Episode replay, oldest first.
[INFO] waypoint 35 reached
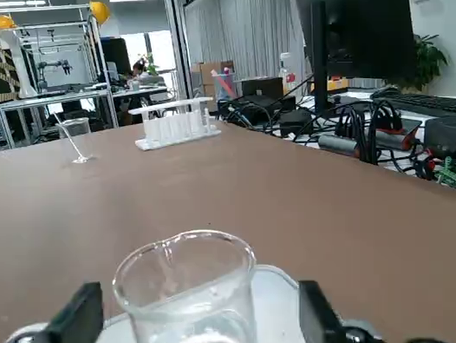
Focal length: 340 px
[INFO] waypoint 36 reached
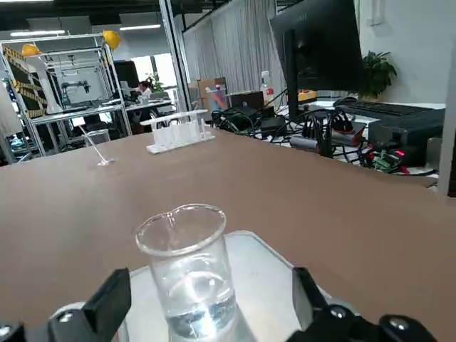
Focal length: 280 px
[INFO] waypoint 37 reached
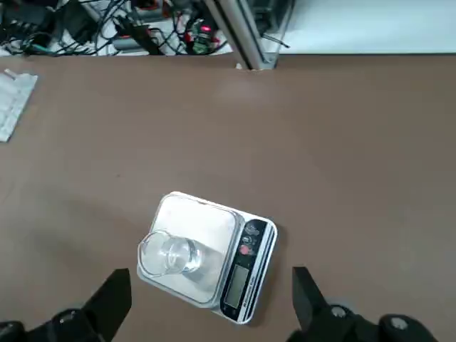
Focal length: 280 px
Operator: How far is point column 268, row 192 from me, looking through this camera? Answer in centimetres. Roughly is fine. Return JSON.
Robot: {"value_cm": 44}
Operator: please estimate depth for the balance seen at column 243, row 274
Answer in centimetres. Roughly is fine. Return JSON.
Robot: {"value_cm": 39}
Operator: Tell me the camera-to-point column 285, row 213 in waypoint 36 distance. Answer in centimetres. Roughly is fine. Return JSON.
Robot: {"value_cm": 40}
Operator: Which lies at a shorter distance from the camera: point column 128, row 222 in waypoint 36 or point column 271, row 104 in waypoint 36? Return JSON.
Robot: {"value": "point column 128, row 222 in waypoint 36"}
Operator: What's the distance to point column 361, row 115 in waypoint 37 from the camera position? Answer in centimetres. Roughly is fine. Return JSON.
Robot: {"value_cm": 42}
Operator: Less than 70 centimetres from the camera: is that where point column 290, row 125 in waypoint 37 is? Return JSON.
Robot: {"value": true}
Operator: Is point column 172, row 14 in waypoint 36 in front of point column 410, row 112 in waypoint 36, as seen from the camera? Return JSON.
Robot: {"value": false}
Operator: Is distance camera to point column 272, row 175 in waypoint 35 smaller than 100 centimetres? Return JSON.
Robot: {"value": true}
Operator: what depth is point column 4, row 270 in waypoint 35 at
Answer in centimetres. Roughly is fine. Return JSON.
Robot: {"value_cm": 37}
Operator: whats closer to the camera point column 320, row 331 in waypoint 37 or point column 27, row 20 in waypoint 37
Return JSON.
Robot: {"value": "point column 320, row 331 in waypoint 37"}
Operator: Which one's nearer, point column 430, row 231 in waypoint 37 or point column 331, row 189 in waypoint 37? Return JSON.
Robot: {"value": "point column 430, row 231 in waypoint 37"}
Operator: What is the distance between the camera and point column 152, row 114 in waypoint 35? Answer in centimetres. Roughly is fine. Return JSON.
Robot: {"value_cm": 88}
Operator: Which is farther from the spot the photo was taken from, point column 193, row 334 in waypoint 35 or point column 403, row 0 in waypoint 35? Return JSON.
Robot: {"value": "point column 403, row 0 in waypoint 35"}
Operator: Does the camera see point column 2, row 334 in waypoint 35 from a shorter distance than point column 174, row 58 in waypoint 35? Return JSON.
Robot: {"value": true}
